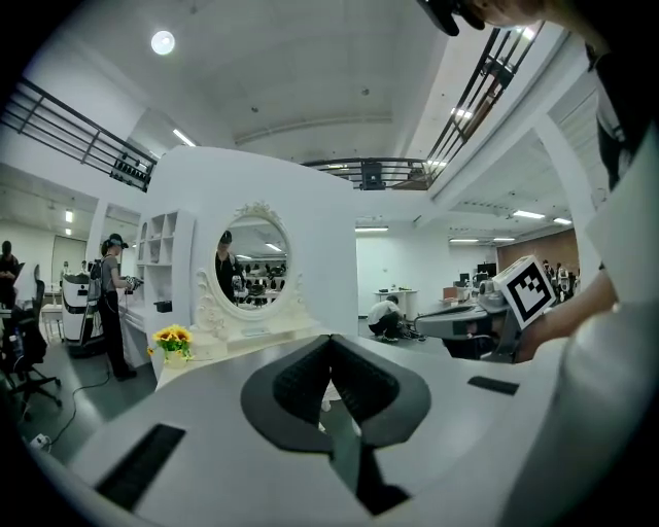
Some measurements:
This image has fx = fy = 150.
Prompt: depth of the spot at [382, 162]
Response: Depth: 3.15 metres.

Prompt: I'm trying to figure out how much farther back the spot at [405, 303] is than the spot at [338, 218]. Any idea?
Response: Around 2.29 metres deeper.

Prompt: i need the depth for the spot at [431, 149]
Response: Close to 2.54 metres.

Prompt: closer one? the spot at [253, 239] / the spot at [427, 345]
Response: The nearer one is the spot at [253, 239].

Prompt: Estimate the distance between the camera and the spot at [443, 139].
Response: The depth is 2.11 metres.

